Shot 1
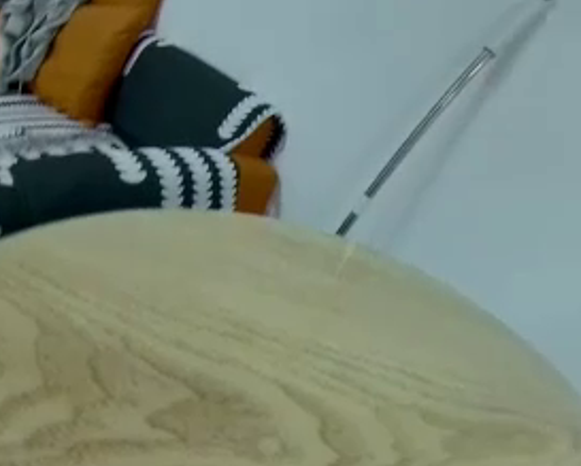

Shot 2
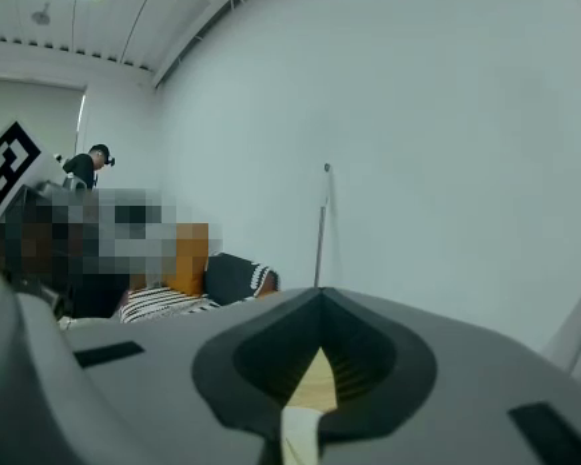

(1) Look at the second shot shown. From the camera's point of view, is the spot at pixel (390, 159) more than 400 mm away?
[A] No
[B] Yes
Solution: [B]
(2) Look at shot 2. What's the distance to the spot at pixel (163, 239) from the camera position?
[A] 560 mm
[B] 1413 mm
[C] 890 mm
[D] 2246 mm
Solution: [B]
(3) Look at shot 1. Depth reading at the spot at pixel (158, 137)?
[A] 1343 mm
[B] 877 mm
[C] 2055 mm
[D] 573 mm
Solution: [B]
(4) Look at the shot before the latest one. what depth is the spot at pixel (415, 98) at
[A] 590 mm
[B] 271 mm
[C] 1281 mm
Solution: [A]
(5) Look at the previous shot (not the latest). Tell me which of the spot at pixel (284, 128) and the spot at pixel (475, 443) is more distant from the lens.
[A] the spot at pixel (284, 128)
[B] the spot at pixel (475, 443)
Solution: [A]
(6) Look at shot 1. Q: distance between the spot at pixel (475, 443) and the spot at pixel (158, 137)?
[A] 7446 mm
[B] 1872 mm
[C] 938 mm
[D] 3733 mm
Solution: [C]
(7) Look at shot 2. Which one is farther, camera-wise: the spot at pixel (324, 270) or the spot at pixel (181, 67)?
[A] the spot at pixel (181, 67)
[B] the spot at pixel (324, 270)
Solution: [A]
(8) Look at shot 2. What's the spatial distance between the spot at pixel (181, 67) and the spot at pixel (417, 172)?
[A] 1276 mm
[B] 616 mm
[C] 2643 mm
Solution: [C]
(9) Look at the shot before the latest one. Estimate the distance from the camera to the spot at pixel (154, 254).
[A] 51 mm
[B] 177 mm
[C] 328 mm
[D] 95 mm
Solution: [B]
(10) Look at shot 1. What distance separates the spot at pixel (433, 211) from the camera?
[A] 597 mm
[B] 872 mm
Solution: [A]
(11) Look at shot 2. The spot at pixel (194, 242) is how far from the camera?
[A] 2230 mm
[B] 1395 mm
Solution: [B]
